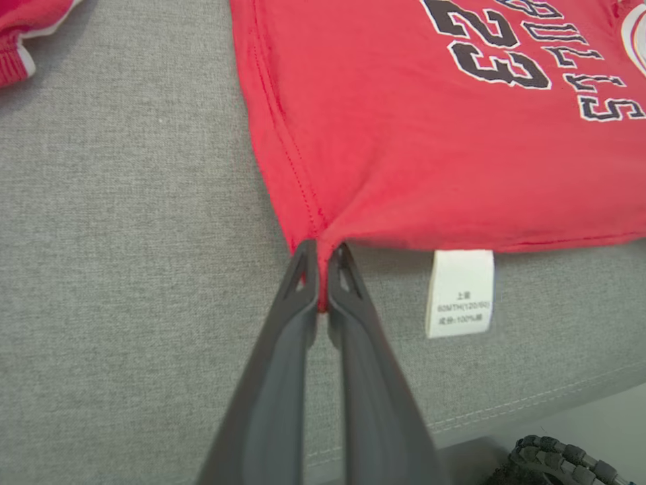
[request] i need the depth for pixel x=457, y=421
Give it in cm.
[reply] 18.0 centimeters.
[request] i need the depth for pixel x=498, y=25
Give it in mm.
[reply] 251 millimeters.
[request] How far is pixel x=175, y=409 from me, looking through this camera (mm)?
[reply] 141 millimeters.
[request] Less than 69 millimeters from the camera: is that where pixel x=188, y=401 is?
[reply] No.
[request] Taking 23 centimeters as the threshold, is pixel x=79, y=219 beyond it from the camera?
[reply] No.
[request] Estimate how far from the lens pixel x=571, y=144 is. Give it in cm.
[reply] 19.9 centimeters.
